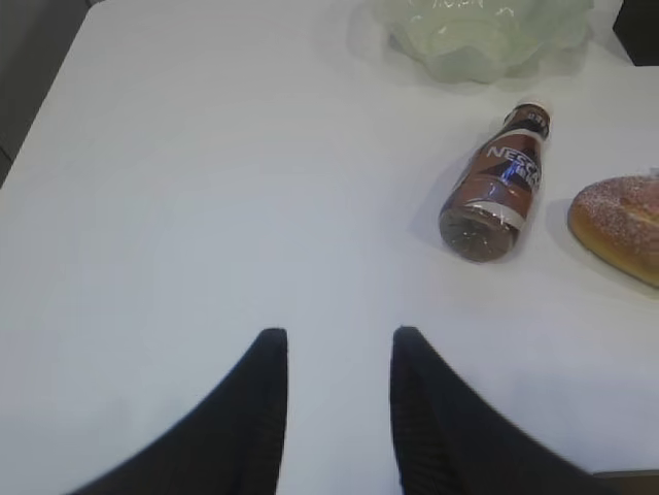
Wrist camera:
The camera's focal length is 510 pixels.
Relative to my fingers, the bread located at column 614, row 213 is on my right.
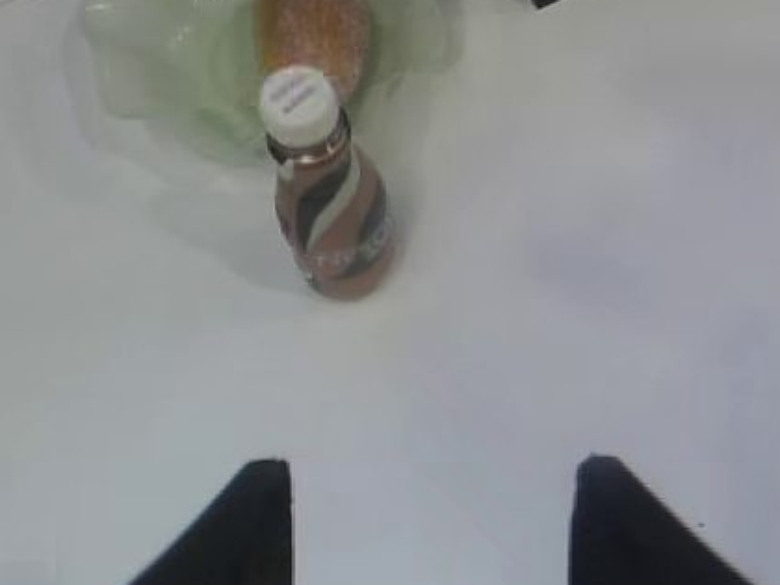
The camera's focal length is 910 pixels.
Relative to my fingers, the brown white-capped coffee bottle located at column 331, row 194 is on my left.
